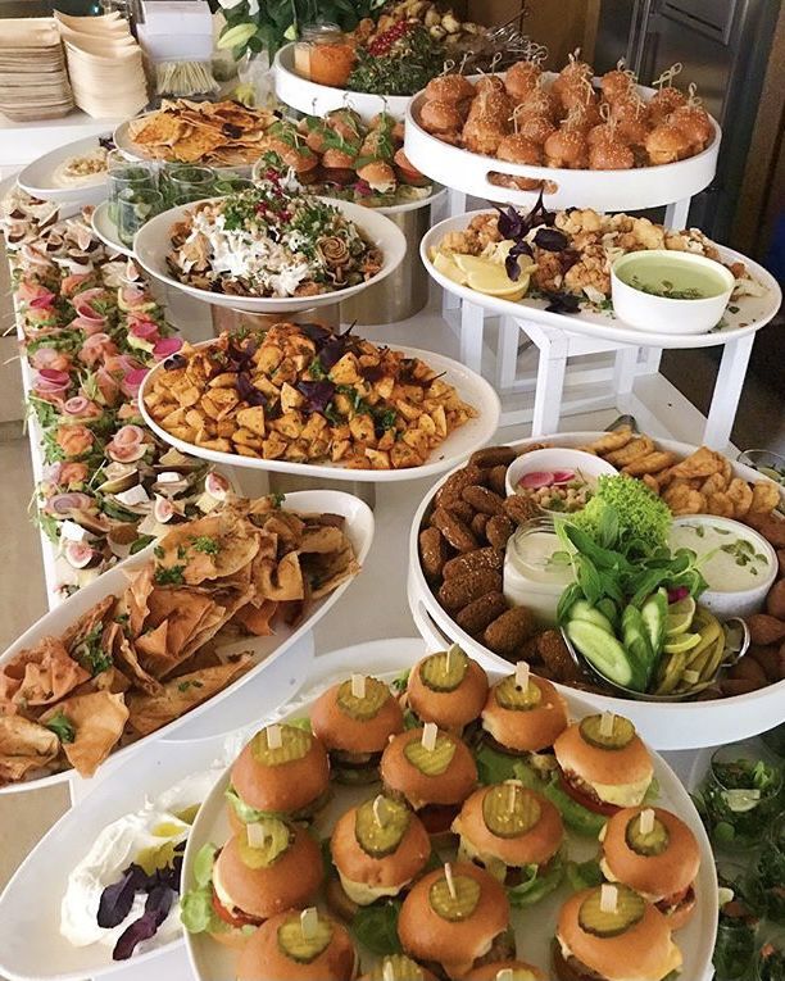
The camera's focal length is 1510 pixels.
Operator: Give me the width of the mini burger slider at (653,859), please.
Robot: 0.060 m
Operator: For a two-finger grasp, how wide is the mini sandwich at (375,853)?
Robot: 0.060 m
